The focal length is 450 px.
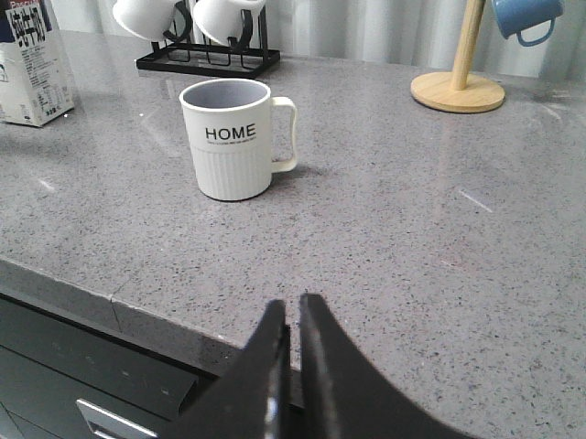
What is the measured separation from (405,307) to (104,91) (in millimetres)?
614

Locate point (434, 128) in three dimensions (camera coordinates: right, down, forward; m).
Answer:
(0.165, -0.098, 0.538)

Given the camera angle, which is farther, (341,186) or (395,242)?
(341,186)

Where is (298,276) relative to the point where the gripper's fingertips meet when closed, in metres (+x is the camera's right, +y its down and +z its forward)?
(0.001, 0.017, 0.213)

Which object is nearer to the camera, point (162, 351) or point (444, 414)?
point (444, 414)

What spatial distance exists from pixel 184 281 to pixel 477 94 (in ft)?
1.489

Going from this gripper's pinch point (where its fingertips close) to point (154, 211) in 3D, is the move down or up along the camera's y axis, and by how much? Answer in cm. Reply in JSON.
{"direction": "up", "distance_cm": 3.0}

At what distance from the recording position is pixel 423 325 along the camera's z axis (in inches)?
11.33

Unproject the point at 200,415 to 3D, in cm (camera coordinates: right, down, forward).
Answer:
(-1.4, 3.0, 6.6)

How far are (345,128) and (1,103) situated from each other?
44.4 cm

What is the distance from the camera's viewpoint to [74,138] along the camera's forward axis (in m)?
0.563

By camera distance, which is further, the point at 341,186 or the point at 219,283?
the point at 341,186

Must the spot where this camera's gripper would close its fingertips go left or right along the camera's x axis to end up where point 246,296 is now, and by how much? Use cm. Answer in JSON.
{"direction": "left", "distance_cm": 3.6}

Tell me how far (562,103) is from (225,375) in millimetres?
637

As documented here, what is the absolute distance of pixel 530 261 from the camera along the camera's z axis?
0.335m

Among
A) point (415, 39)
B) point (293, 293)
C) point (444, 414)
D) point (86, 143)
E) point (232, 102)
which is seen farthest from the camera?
point (415, 39)

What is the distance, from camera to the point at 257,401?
0.070 meters

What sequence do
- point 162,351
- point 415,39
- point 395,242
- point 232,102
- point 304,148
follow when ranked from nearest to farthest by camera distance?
1. point 162,351
2. point 395,242
3. point 232,102
4. point 304,148
5. point 415,39

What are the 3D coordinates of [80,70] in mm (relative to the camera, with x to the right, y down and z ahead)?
(-393, -253, 822)

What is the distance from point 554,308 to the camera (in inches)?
11.62

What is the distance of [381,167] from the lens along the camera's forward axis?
1.526 ft

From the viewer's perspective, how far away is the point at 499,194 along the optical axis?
16.30 inches

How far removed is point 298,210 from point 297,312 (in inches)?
11.88

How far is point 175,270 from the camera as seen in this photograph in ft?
1.117

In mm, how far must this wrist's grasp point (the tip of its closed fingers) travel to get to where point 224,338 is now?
180

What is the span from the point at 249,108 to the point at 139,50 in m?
0.670

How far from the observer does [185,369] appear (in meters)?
0.362
